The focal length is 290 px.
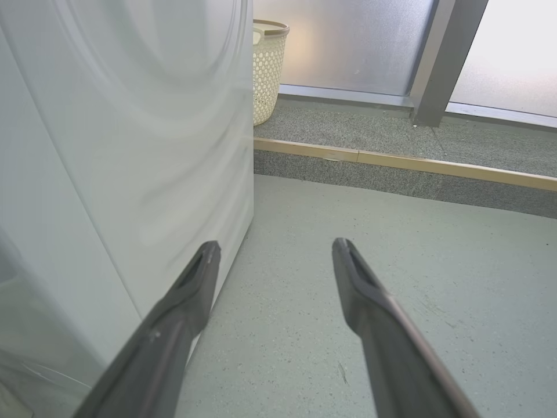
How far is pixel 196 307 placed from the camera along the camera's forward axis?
8.6 centimetres

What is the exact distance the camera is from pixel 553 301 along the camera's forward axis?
24.48 inches

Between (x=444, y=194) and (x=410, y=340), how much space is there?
0.952 meters

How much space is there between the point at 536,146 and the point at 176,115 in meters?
1.121

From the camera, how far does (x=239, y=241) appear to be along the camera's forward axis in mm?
661

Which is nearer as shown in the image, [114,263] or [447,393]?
[447,393]

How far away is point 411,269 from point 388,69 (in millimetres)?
674

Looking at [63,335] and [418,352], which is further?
[63,335]

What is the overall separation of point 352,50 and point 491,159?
0.552m

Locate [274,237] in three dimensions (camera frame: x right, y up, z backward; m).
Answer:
(-0.012, -0.071, -0.726)

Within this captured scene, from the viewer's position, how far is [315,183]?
3.069 feet

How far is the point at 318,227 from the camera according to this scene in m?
0.765

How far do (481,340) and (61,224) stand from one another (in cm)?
69.1

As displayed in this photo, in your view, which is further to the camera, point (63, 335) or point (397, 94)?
point (397, 94)

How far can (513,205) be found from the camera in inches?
33.91

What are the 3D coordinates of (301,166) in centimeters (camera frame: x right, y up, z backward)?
(7.4, 13.5, -90.7)

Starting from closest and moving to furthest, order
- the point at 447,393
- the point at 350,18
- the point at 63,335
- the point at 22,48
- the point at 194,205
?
the point at 447,393, the point at 22,48, the point at 63,335, the point at 194,205, the point at 350,18

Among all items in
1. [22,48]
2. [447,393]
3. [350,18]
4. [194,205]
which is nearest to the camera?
[447,393]

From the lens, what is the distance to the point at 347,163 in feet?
2.866

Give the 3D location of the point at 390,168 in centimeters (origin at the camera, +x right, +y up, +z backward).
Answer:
(33.7, 12.3, -85.9)

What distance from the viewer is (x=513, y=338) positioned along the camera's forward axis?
549 mm

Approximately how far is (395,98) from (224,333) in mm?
917

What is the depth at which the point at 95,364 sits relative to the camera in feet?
0.835
